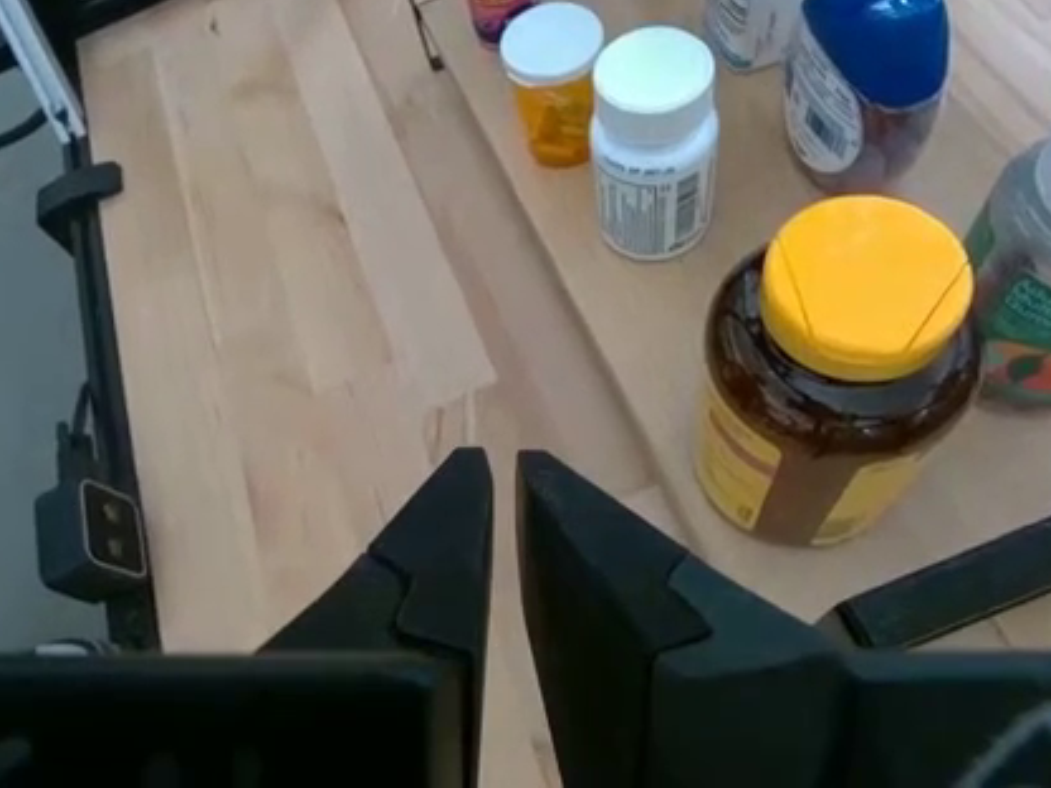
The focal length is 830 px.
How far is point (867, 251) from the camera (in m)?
0.20
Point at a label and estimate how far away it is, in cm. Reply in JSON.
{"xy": [822, 102], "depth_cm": 33.1}
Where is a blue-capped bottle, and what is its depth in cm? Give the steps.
Location: (867, 69)
Opposite edges: (786, 69), (948, 69)
Apparent size = 948 - 786 = 162 px
Actual size ≈ 6.2 cm
Distance from the camera = focal length * actual size / apparent size = 830 * 6.2 / 162 = 31.8 cm
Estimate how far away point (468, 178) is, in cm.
47.4
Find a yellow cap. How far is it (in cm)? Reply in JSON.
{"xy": [867, 268], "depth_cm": 20.0}
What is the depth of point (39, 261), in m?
1.76
